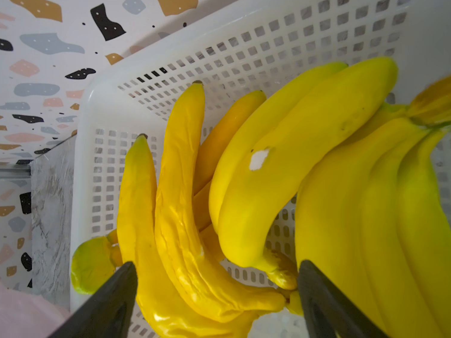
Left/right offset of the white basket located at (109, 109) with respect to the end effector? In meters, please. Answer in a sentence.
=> Laterally, the white basket located at (109, 109) lies away from the gripper tips by 0.130m to the left.
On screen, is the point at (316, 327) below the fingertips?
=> Yes.
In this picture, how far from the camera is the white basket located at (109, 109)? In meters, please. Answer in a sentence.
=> Along the camera's viewing axis, the white basket located at (109, 109) is 0.236m out.
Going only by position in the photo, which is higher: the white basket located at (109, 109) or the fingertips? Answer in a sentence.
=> The white basket located at (109, 109) is higher in the photo.
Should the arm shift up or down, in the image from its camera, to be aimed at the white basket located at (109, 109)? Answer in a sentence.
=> In the gripper's camera frame, the direction toward the white basket located at (109, 109) is up.
